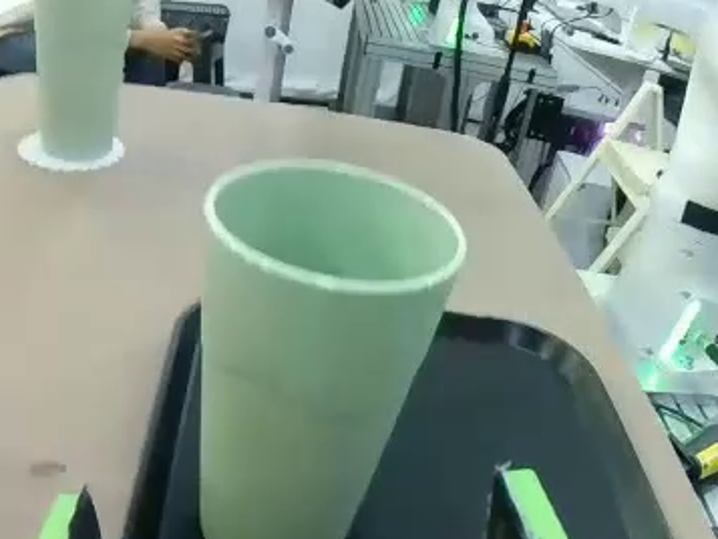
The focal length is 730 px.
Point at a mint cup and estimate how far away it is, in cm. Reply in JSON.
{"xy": [290, 469], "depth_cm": 24.5}
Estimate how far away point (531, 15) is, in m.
2.351
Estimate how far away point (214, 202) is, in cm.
23.6
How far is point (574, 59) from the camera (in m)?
2.308
